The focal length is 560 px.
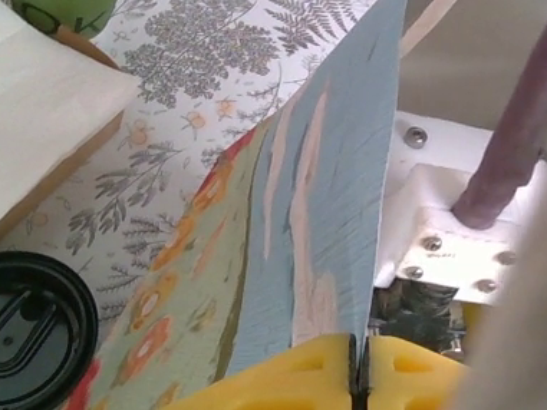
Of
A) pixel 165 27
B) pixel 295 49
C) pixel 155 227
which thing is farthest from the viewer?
pixel 295 49

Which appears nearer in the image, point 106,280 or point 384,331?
point 384,331

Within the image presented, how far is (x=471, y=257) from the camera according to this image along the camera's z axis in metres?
0.107

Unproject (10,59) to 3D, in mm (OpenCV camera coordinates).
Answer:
(-163, -92, 365)

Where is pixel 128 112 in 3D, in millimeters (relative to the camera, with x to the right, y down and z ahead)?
(-107, -70, 431)

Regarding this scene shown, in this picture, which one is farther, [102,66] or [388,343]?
[102,66]

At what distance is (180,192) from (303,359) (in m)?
0.345

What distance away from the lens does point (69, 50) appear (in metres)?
0.375

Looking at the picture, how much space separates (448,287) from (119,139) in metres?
0.347

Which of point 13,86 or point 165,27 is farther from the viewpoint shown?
point 165,27

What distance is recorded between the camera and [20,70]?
362 millimetres

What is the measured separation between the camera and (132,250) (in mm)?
393

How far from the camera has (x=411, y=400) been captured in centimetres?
7.1

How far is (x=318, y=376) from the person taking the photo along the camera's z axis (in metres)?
0.078

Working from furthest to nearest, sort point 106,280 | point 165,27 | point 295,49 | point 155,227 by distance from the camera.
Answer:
point 295,49, point 165,27, point 155,227, point 106,280

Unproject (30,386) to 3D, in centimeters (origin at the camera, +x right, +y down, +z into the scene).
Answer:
(-12.6, 9.5, 32.2)

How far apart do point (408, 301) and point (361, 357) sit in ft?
0.115

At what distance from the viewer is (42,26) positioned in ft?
1.319

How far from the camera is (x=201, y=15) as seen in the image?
492mm

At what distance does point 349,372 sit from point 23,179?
0.288 m

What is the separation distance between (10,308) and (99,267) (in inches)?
2.40

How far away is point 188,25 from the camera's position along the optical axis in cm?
48.3

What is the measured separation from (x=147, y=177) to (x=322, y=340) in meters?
0.343
